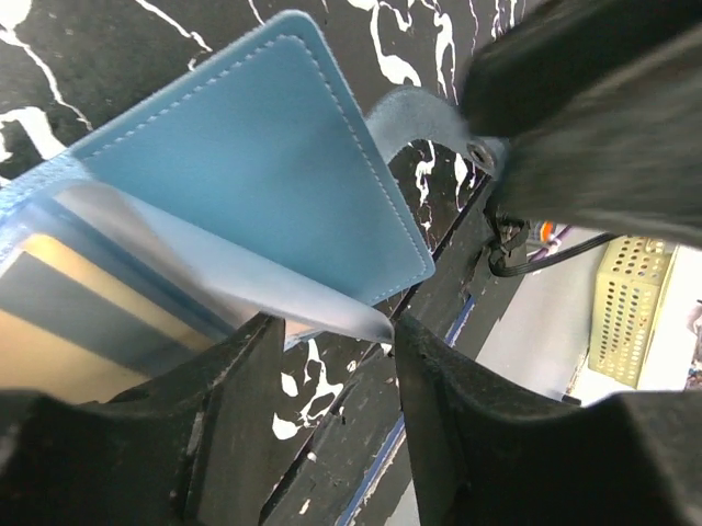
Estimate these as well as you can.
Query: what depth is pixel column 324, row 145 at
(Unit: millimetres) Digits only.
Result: 104
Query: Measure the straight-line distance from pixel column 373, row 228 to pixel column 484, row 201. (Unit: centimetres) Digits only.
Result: 19.3
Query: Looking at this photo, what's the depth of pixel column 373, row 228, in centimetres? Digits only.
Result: 12.9
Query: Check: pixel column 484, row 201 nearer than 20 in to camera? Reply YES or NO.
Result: YES.
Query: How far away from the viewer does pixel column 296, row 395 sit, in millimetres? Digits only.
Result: 191
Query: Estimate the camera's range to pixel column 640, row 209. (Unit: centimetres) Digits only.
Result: 6.2
